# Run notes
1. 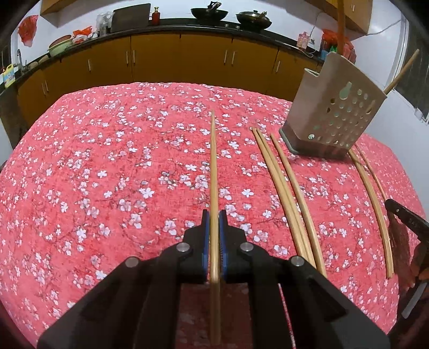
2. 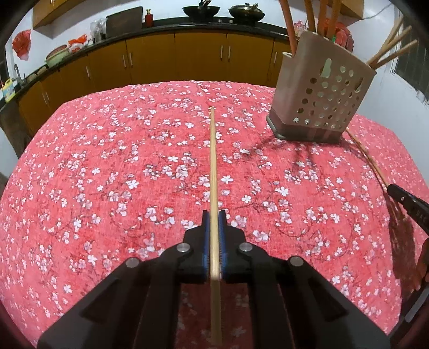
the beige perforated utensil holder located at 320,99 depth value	15.1 centimetres
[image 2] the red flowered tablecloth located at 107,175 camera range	14.9 centimetres
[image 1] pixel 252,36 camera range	86.6 centimetres
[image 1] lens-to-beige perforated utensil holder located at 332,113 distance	14.9 centimetres
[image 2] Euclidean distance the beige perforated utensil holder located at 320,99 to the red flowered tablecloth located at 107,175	25.7 centimetres
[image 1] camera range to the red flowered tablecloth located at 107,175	13.9 centimetres
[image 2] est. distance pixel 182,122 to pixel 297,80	15.3 centimetres
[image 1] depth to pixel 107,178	13.7 centimetres
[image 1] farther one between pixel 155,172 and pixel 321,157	pixel 321,157
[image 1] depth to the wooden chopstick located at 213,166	15.5 centimetres
